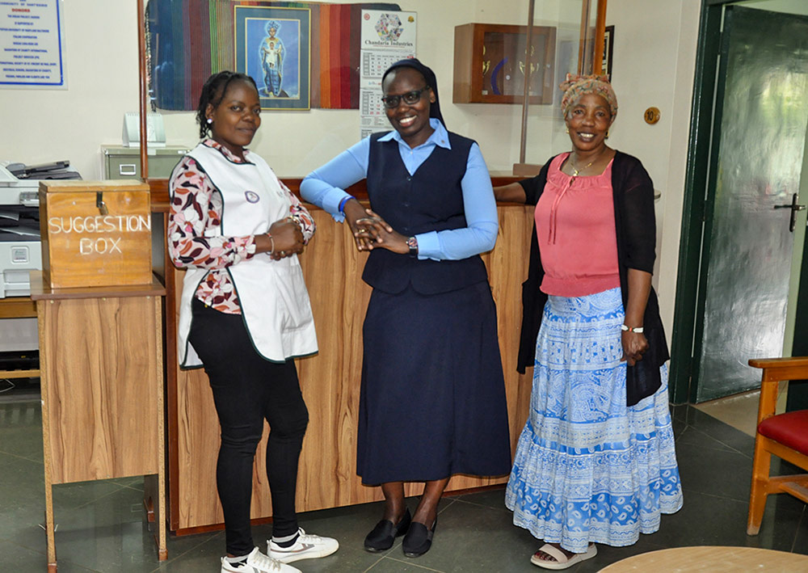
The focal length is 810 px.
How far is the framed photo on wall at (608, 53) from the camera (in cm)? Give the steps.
Edges: (612, 25), (609, 80)
Actual size ≈ 30.5 cm
Size in the image = √((612 − 609)² + (80 − 25)²) = 55 px
Depth = focal length × actual size ÷ size in the image = 810 × 30.5 ÷ 55 = 449.2 cm
